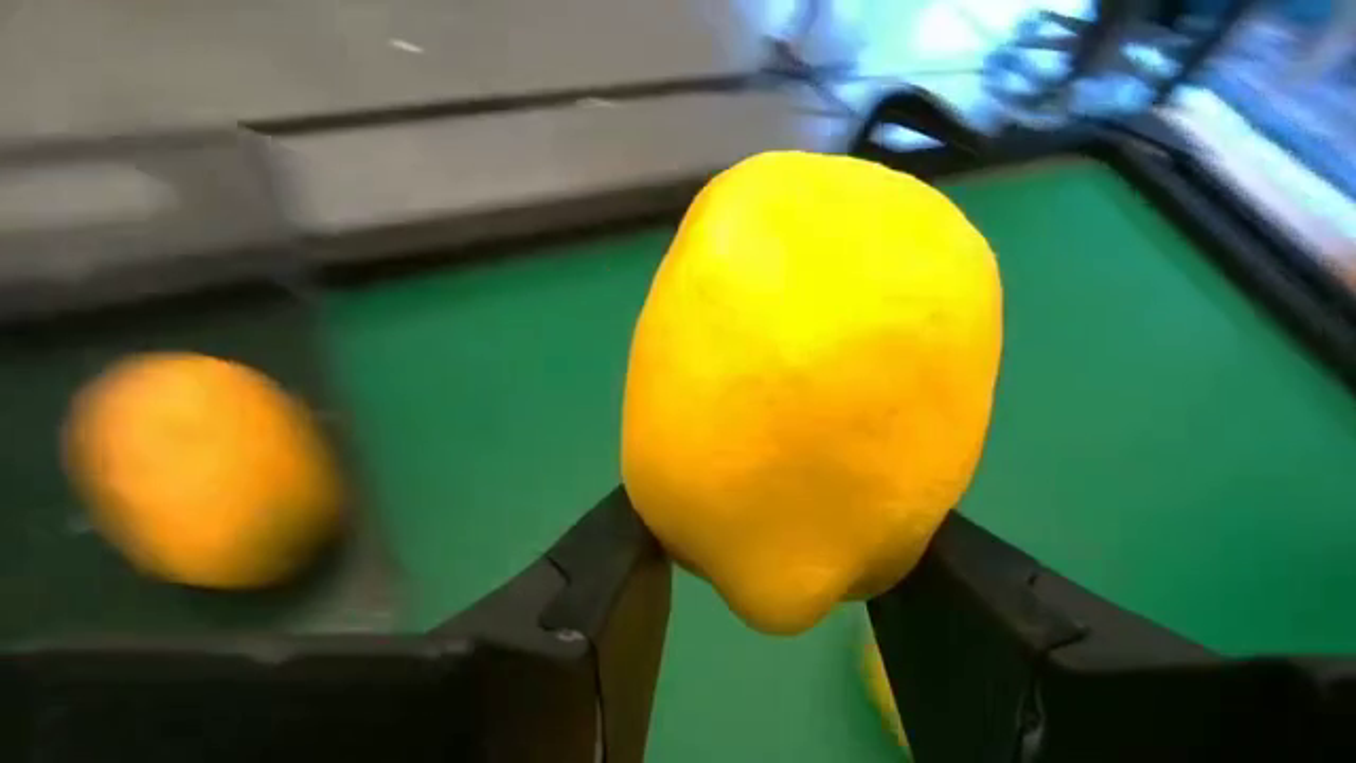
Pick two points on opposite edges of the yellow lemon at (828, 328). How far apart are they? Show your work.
Physical size ≈ 5.7 cm
Edges: (734, 611), (881, 169)
Size in the image = sqrt((881 - 734)^2 + (611 - 169)^2) = 466 px
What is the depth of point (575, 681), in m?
0.056
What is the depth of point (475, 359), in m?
0.302
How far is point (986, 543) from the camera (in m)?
0.079
